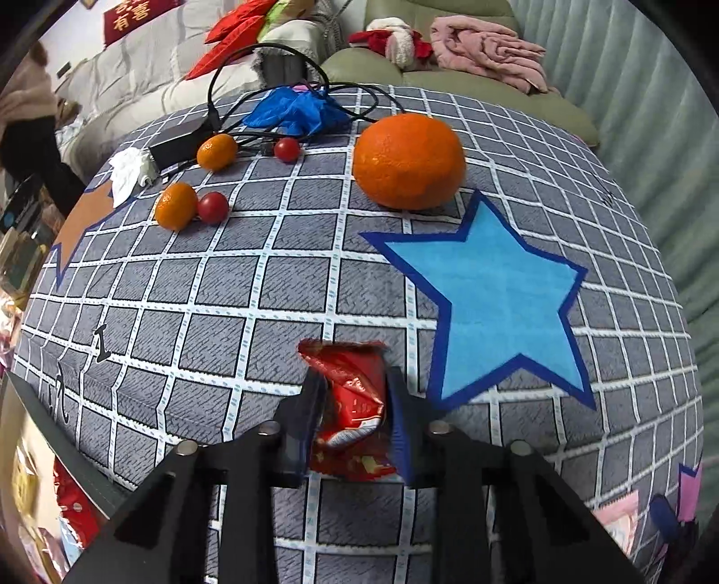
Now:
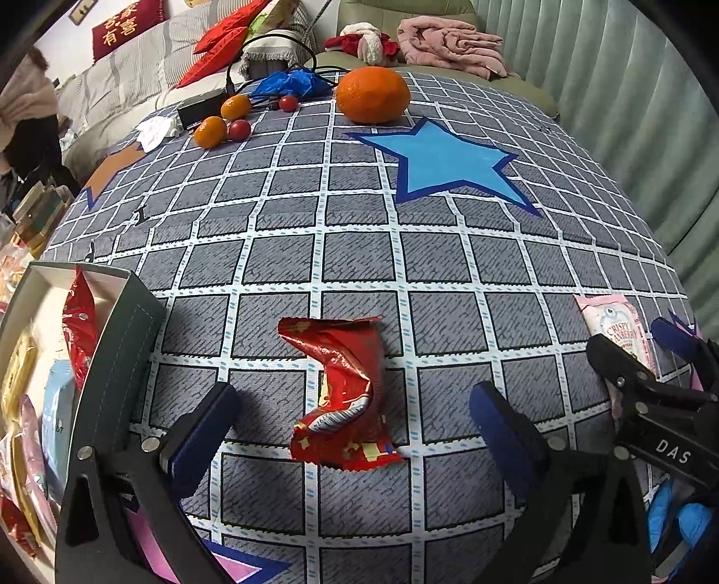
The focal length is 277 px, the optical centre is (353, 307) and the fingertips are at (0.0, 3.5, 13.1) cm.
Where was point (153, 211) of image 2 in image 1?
[113, 343]
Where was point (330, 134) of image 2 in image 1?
[340, 235]
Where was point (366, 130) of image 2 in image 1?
[395, 226]
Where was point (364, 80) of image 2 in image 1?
[400, 144]
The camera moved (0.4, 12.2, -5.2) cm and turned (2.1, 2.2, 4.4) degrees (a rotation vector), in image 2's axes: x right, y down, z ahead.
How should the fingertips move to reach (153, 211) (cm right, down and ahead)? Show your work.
In image 1: (113, 343)
Lens distortion: too large to triangulate
Depth: about 17.7 cm
Right of the camera: about -16.8 cm
Down from the camera: about -8.0 cm
Offset = (right, down, depth) - fingertips = (-16.8, -8.0, 17.7) - (0.0, 3.5, 13.1) = (-16.8, -11.5, 4.6) cm
Between the fingers? no
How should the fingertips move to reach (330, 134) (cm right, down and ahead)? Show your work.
In image 1: (340, 235)
Lens distortion: too large to triangulate
Depth: about 22.0 cm
Right of the camera: about -2.2 cm
Down from the camera: about -16.0 cm
Offset = (right, down, depth) - fingertips = (-2.2, -16.0, 22.0) - (0.0, 3.5, 13.1) = (-2.2, -19.5, 8.9) cm
Between the fingers? no
